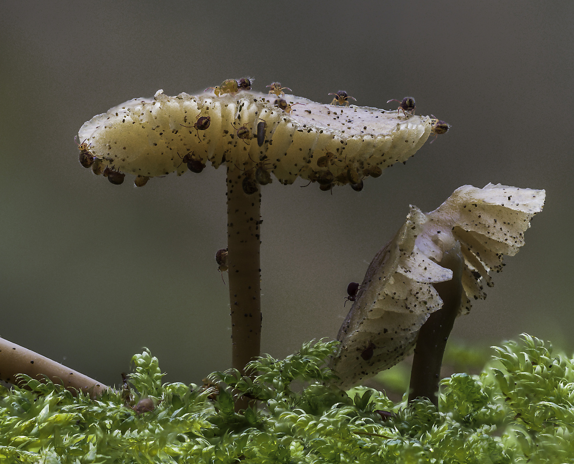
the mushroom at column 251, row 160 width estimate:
1.4 cm.
